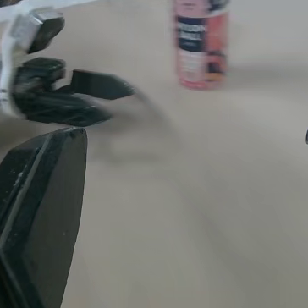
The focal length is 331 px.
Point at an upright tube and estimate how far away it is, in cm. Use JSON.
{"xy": [200, 22], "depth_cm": 35.5}
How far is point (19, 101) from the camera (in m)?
0.311
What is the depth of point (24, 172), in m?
0.066
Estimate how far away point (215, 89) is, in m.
0.409
